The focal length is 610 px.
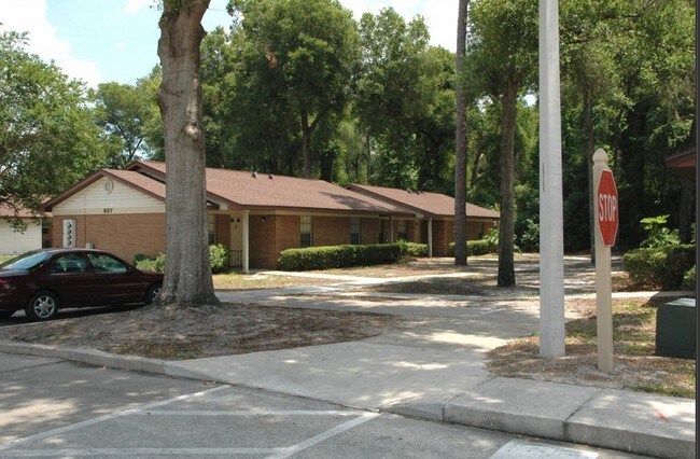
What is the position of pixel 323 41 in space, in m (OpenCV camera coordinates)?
(-1.59, -11.35, 36.78)

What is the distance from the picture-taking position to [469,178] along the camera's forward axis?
5781 cm

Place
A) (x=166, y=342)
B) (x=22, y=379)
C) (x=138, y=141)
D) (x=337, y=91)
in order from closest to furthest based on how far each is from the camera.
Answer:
(x=22, y=379) → (x=166, y=342) → (x=337, y=91) → (x=138, y=141)

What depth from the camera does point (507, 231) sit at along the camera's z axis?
18234mm

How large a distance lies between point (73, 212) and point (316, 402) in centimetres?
2515

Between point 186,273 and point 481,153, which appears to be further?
point 481,153

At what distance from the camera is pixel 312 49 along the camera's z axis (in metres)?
36.8

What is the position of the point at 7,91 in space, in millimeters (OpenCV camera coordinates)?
(-15187, -6127, 26953)

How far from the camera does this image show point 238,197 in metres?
24.5

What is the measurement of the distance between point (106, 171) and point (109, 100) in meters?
42.7

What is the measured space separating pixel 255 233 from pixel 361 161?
42475 mm

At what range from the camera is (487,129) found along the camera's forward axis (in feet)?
143

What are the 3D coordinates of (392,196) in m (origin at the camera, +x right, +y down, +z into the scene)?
(2.64, -2.04, 37.75)

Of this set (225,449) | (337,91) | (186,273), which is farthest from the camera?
(337,91)

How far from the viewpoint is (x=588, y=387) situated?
20.9 ft

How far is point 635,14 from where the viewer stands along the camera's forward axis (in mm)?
13906

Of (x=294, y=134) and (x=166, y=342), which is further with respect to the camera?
(x=294, y=134)

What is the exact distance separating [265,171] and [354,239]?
17834 millimetres

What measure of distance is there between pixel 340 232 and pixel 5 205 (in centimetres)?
1762

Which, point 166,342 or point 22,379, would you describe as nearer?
point 22,379

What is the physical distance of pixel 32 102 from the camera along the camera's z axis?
90.4 ft

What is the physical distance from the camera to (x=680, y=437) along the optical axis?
4773 mm

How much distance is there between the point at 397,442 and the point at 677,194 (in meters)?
39.8
